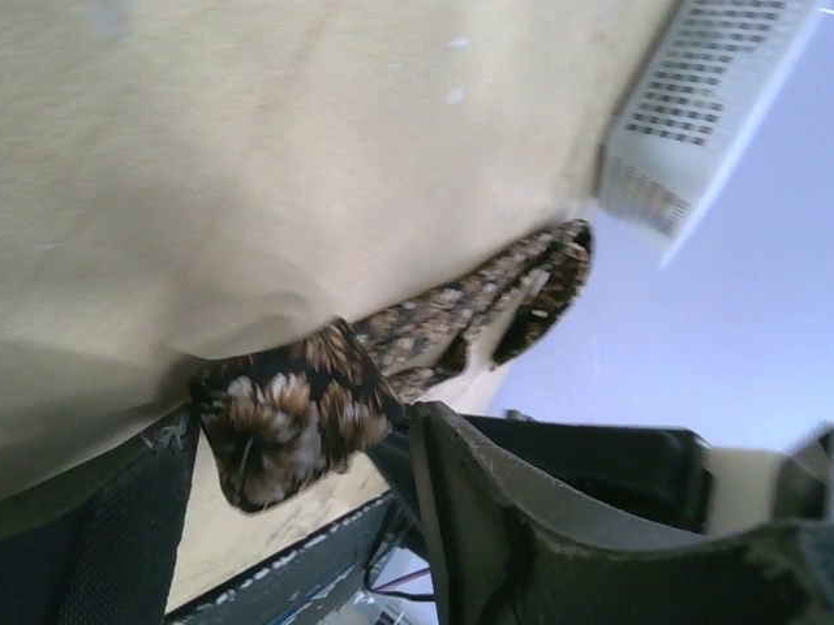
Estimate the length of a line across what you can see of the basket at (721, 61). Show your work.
Physical size ≈ 11.1 cm
Edges: (642, 73), (751, 137)
Apparent size = √((751 - 642)² + (137 - 73)²) = 126 px
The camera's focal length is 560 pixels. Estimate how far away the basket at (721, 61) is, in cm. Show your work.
Distance = focal length × physical size / apparent size = 560 × 11.1 / 126 = 49.3 cm
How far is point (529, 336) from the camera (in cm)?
56.6
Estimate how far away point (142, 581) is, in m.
0.105
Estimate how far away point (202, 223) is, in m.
0.128
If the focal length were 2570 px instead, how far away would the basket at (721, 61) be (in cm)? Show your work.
Distance = focal length × physical size / apparent size = 2570 × 11.1 / 126 = 226.4 cm
